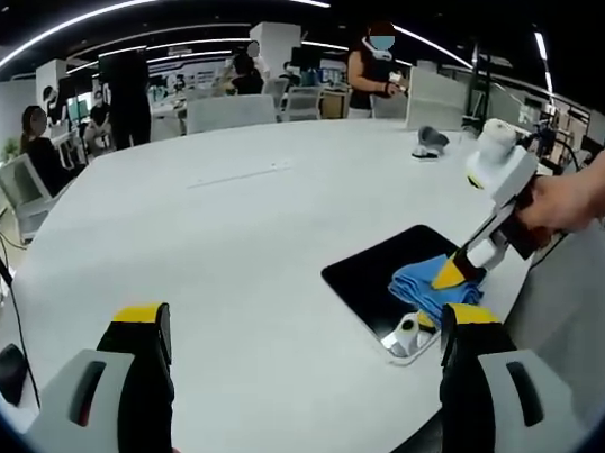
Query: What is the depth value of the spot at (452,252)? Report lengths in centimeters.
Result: ~33.6 cm
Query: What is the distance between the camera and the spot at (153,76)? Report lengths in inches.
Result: ~149.3 in
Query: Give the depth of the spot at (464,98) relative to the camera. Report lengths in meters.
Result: ~1.258 m
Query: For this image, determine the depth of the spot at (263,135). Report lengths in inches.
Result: ~39.2 in
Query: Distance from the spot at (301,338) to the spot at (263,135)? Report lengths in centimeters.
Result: ~93.9 cm
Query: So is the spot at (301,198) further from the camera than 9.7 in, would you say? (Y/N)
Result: Y
